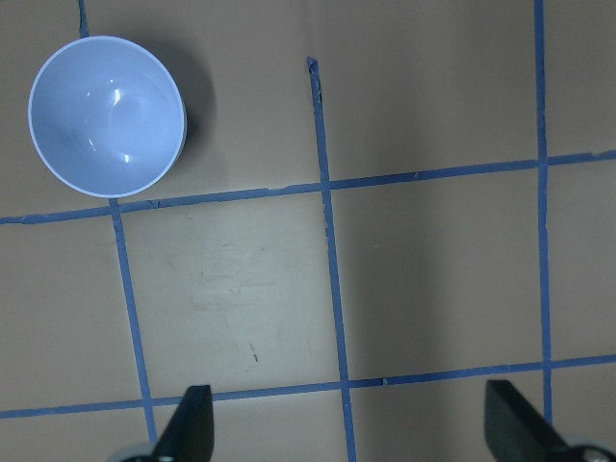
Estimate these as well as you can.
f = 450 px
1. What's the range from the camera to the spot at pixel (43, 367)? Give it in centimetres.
Maybe 53.6 centimetres.
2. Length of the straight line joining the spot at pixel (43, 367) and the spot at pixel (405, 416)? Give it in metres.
0.440 metres or so.
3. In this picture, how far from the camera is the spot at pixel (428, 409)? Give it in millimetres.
It's about 537 millimetres away.
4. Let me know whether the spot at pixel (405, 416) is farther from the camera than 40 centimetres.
Yep
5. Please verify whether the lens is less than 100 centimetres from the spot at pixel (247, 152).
Yep
